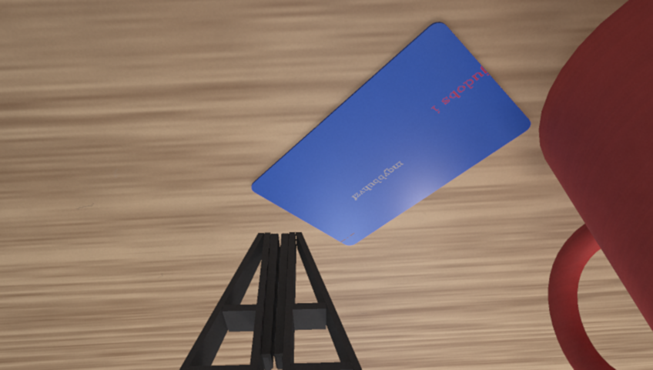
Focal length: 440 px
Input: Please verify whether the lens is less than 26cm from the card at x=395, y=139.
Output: Yes
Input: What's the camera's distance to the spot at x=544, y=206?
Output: Approximately 17.7cm
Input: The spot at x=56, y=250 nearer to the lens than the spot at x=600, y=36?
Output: No
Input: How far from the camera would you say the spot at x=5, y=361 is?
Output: Approximately 24.5cm
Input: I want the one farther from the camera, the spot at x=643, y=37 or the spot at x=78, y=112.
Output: The spot at x=78, y=112
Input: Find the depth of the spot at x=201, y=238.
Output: Approximately 17.9cm
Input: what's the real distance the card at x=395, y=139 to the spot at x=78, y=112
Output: Approximately 10.1cm
